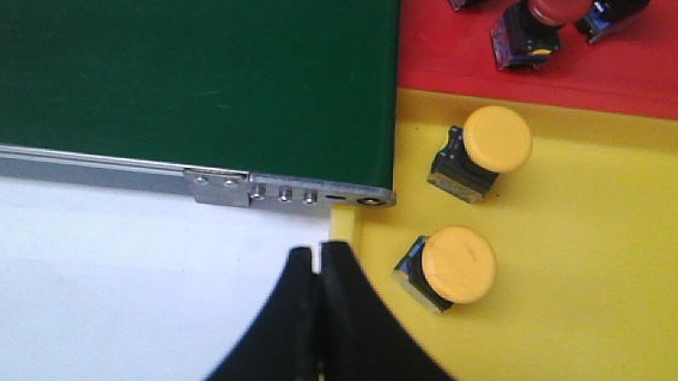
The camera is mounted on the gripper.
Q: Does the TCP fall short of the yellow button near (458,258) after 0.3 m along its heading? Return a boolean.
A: False
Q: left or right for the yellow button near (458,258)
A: Right
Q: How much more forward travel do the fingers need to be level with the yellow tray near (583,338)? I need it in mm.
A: 197 mm
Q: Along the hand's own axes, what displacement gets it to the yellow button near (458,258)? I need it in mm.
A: Right: 68 mm, down: 94 mm, forward: 159 mm
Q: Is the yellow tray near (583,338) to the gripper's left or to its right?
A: Right
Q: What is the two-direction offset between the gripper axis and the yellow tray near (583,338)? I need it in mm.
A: Right: 159 mm, down: 174 mm
